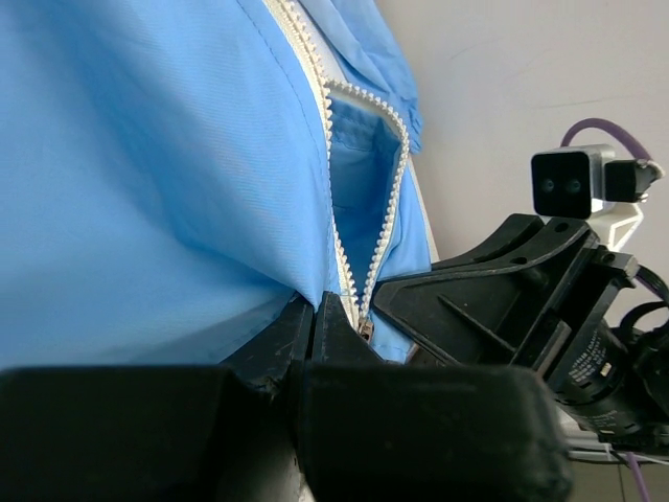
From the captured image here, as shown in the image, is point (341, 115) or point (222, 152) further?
point (341, 115)

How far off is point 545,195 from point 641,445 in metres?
0.18

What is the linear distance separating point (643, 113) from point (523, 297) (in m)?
0.51

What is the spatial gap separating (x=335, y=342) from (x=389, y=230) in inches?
3.59

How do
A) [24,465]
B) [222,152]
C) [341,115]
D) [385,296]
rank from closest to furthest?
[24,465], [222,152], [341,115], [385,296]

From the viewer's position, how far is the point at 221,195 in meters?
0.12

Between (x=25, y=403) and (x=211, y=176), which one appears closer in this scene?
(x=25, y=403)

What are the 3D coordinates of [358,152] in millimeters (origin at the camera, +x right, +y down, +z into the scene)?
(10, -44, 177)

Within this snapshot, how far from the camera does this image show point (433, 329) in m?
0.20

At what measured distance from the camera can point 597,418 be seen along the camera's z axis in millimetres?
254

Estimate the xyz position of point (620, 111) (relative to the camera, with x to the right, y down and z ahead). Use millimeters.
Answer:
(397, -199, 564)

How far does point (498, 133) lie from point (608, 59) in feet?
0.55

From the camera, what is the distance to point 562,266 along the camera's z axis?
212 millimetres

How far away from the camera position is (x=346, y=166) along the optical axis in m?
0.18

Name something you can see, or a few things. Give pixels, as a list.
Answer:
- slider (365, 327)

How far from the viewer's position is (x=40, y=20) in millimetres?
122

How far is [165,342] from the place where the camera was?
13.2 centimetres

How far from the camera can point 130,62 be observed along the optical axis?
0.12m
